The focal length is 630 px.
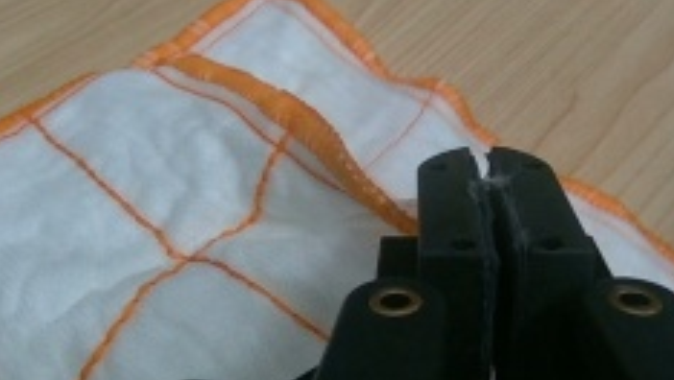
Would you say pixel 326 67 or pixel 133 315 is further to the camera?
pixel 326 67

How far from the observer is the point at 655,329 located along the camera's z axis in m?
0.06

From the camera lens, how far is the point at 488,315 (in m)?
0.08

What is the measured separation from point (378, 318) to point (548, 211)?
3.1 centimetres

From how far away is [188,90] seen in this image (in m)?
0.20

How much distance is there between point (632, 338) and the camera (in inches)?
2.47

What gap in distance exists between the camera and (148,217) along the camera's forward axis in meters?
0.17

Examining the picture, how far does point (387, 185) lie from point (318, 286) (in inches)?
1.41

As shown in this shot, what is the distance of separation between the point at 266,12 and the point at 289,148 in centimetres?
6.8

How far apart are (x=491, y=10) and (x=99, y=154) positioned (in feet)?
0.50

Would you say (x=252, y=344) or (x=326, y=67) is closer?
(x=252, y=344)

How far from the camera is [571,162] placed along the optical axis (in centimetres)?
19.8

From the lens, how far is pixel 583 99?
21.4cm

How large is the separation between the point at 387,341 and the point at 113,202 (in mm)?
126

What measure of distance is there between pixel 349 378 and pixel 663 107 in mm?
196

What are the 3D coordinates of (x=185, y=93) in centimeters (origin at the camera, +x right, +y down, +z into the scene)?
(-4.6, -3.0, 20.1)

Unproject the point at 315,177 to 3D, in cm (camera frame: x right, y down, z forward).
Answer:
(-0.6, -0.4, 18.0)

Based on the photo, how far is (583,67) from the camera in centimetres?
22.3

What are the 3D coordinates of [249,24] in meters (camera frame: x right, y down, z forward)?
(-0.030, -0.058, 0.224)

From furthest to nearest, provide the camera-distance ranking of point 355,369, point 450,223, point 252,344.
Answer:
point 252,344, point 450,223, point 355,369

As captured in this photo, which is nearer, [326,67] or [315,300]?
[315,300]

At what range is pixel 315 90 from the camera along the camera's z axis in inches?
7.97

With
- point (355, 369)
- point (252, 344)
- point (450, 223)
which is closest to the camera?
point (355, 369)
